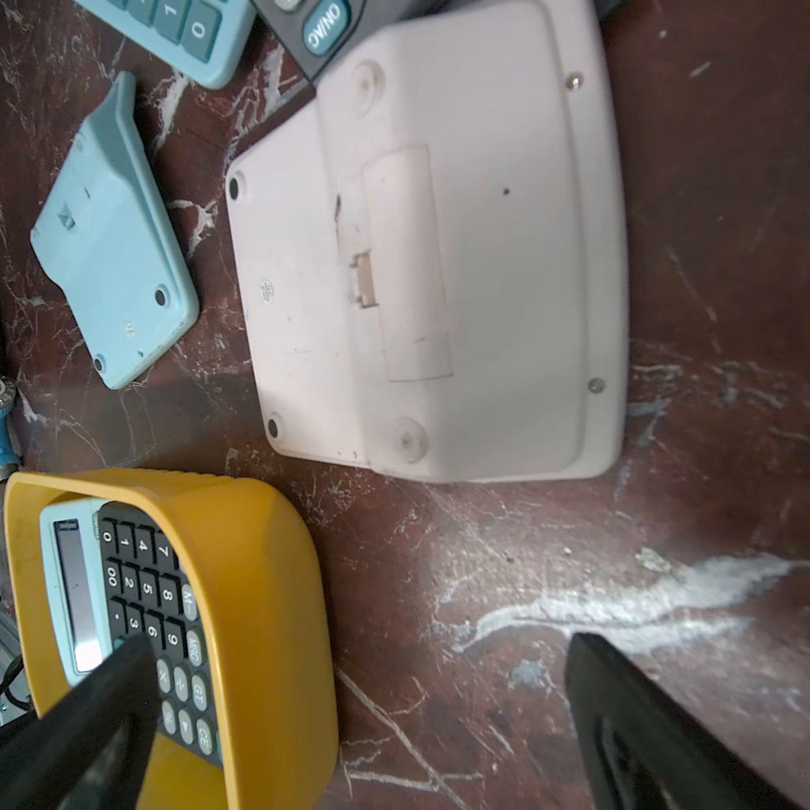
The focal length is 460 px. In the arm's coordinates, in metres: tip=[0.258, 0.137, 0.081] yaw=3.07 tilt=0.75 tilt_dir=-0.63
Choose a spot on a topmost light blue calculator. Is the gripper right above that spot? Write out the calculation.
Topmost light blue calculator: pixel (193, 32)
Going straight down, the gripper lands at: (500, 543)
Error right in the picture ≈ -0.133 m
Error up in the picture ≈ 0.188 m
Picture right, in the arm's axes = (cos(yaw), sin(yaw)) = (cos(3.07), sin(3.07)) = (-0.997, 0.072)
Picture up, in the arm's axes = (-sin(yaw), cos(yaw)) = (-0.072, -0.997)
Move = error right × picture right + error up × picture up = -0.133 × (-0.997, 0.072) + 0.188 × (-0.072, -0.997) = (0.119, -0.197) m
Target = tip + move = (0.258, 0.137) + (0.119, -0.197) = (0.377, -0.060) m
Distance to move = √(0.119² + (-0.197)²) = 0.230 m
Lined up (within 0.02 m)? 0.230 ≥ 0.02, so no
